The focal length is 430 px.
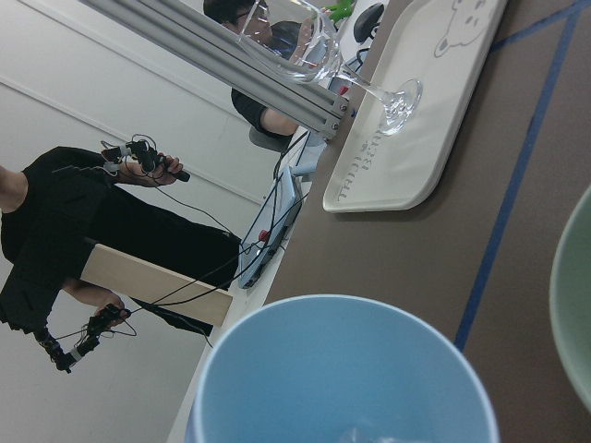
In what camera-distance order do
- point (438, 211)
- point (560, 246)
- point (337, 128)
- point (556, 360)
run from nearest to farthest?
1. point (560, 246)
2. point (556, 360)
3. point (438, 211)
4. point (337, 128)

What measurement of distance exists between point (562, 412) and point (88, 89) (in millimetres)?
2536

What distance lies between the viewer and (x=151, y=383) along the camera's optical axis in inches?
93.97

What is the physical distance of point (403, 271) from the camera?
36.3cm

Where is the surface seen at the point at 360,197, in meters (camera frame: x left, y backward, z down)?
(-0.073, -0.489, -0.030)

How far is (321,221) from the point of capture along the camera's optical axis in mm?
571

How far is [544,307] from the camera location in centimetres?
23.3

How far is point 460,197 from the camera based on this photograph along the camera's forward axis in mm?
336

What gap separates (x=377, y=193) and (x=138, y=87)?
225.3 cm

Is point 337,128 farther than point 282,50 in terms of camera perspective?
Yes

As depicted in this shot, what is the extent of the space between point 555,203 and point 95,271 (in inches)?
43.38

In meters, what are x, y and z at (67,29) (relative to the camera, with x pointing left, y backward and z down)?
(1.194, -2.238, -1.016)

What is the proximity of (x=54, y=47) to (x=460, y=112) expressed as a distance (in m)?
2.452

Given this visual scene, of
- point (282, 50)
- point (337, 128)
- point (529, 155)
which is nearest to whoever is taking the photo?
point (529, 155)

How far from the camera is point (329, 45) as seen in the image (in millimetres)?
437

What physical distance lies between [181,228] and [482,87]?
4.530 ft

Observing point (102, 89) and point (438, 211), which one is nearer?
point (438, 211)

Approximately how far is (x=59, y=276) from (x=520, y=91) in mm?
1103

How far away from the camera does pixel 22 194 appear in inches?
58.89

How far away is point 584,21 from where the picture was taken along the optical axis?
29.2 cm

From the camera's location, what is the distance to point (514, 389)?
9.00 inches

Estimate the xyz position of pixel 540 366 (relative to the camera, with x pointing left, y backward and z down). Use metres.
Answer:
(-0.126, -0.221, 0.074)

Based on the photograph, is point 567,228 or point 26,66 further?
point 26,66
